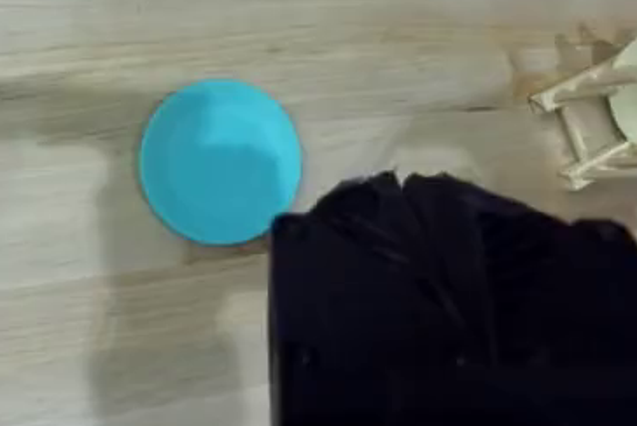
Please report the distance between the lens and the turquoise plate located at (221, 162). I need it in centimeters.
Roughly 45.0 centimeters.
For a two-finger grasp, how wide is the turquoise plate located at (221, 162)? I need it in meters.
Roughly 0.117 meters.
